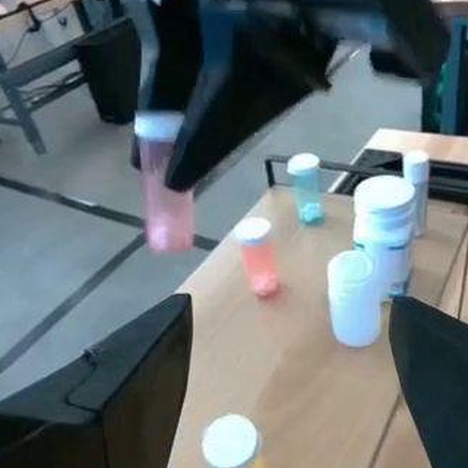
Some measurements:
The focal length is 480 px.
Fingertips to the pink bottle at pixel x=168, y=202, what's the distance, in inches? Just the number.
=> 4.9
